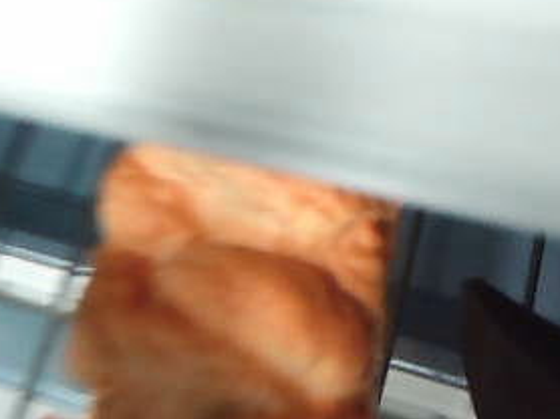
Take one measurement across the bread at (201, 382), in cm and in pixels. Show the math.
Physical size ≈ 3.3 cm
Opposite edges: (68, 356), (374, 417)
Size in pixels = √((374 - 68)² + (417 - 356)²) = 312 px
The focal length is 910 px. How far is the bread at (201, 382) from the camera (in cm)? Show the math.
Distance from the camera = focal length × physical size / size in pixels = 910 × 3.3 / 312 = 9.6 cm
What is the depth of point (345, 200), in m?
0.10
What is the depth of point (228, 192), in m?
0.10
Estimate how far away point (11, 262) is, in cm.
24.2
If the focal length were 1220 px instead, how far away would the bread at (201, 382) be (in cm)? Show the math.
Distance from the camera = focal length × physical size / size in pixels = 1220 × 3.3 / 312 = 12.9 cm
